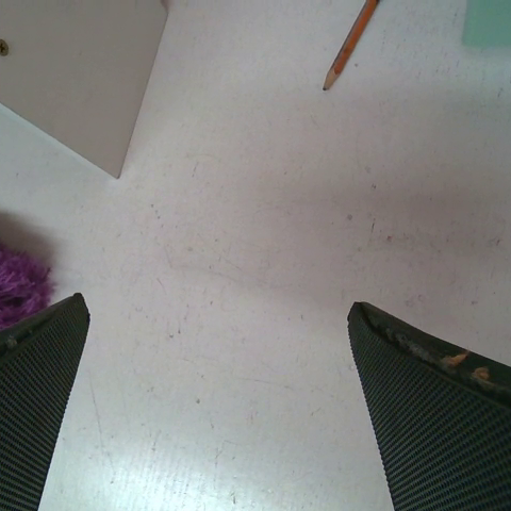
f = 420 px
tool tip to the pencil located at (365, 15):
22.9 cm
